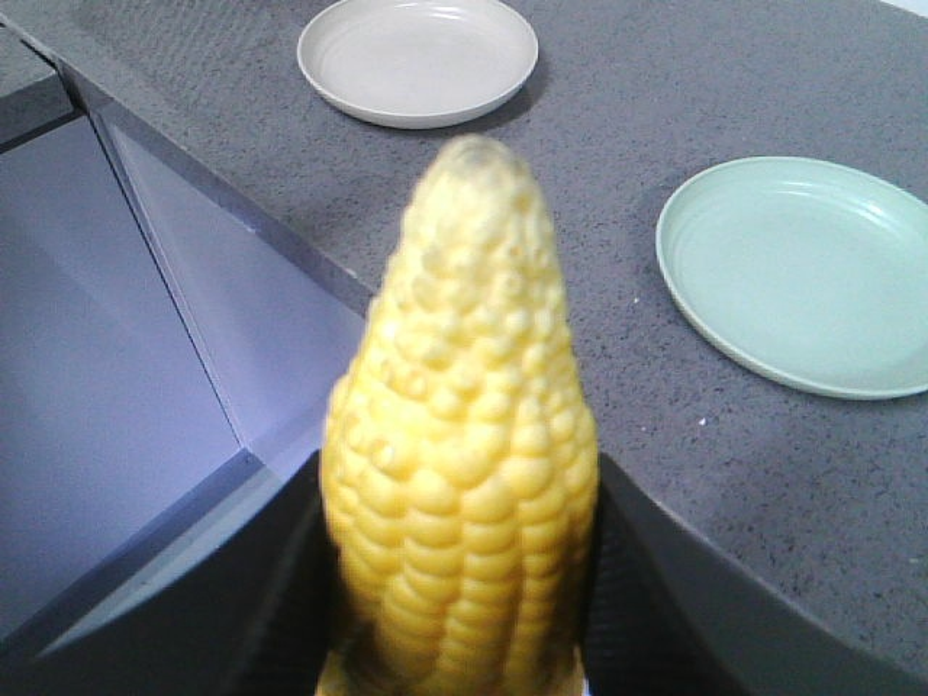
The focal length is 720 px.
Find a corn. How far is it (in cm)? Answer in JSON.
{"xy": [458, 450], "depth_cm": 8.5}
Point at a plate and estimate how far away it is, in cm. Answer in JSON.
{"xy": [793, 257], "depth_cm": 46.9}
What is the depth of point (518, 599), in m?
0.092
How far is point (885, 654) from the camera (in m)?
0.324
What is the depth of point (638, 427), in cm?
39.5
